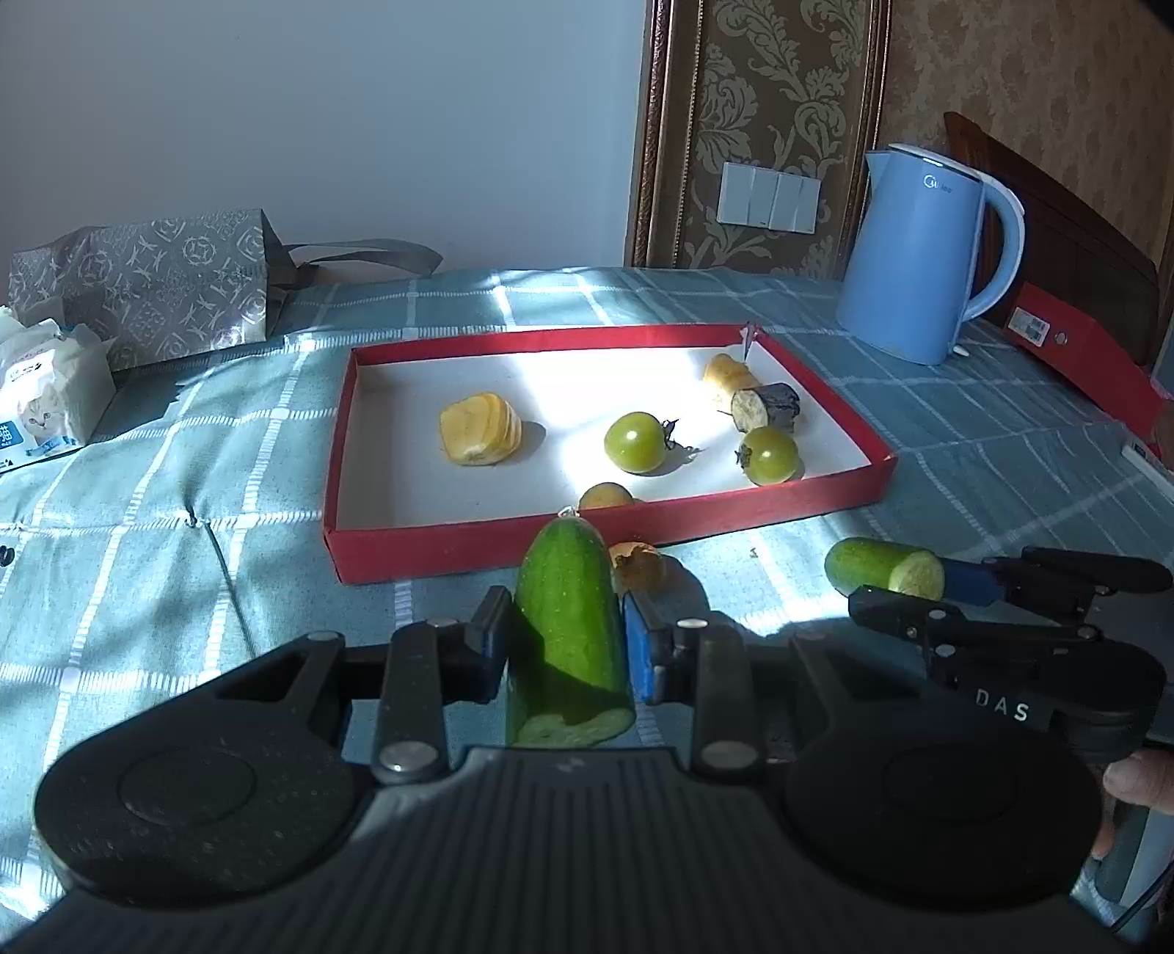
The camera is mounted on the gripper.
Is the width of the yellow fruit at (478,428) small enough for fingers that open to 3 inches? Yes or no?
=> yes
Which direction, right or left, gets the blue kettle over to the yellow fruit at (478,428)?
=> left
The yellow fruit at (478,428) is fixed in place; which horizontal direction should the grey patterned bag at (169,289) be shifted to reach it?
=> right
Is the yellow fruit at (478,428) closer to the camera or farther from it than the blue kettle?
=> closer
